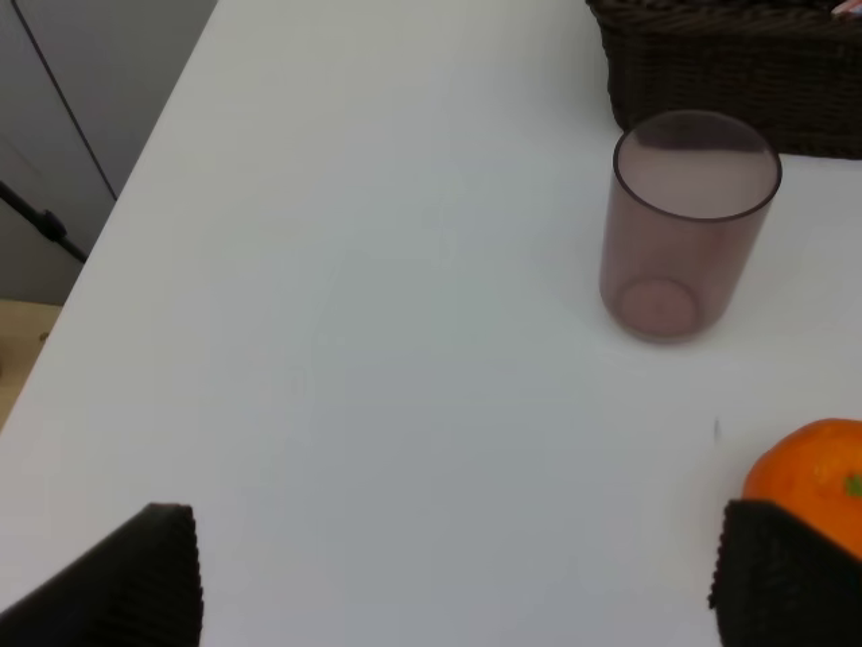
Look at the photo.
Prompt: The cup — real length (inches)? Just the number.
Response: 4.1

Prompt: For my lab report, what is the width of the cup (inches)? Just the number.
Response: 2.4

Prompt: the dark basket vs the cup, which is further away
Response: dark basket

